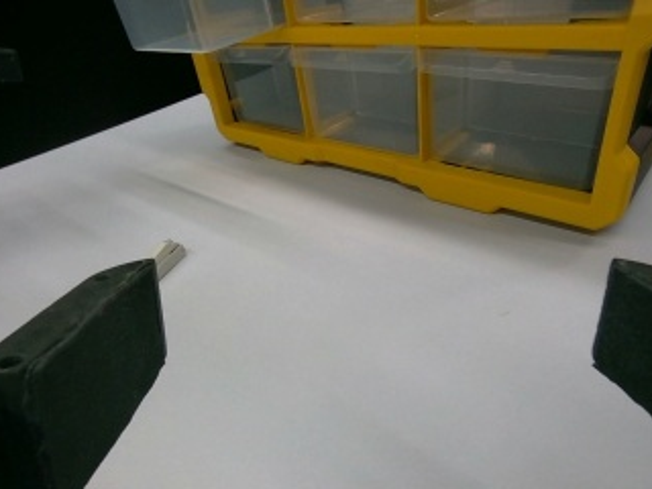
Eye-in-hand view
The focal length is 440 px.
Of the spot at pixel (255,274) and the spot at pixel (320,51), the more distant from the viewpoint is the spot at pixel (320,51).
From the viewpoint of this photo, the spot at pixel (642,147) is 0.245 m away.
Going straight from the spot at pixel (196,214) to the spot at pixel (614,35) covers 0.305 m.
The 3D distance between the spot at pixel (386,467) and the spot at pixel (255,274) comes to 0.153 m.
